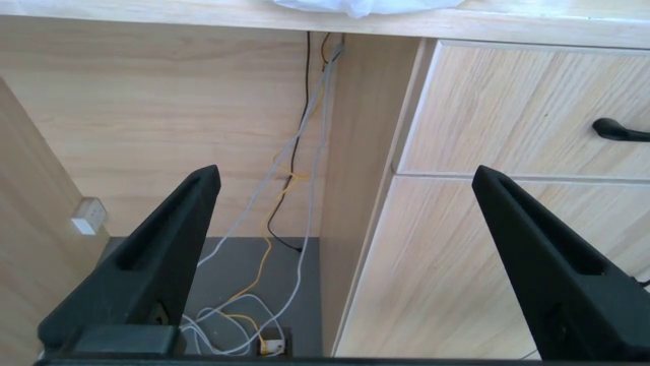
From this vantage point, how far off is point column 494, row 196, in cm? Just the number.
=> 11.9
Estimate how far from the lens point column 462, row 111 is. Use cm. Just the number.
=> 29.1
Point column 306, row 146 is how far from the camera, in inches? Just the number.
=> 34.6
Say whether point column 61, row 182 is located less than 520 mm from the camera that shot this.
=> No
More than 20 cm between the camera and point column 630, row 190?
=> Yes
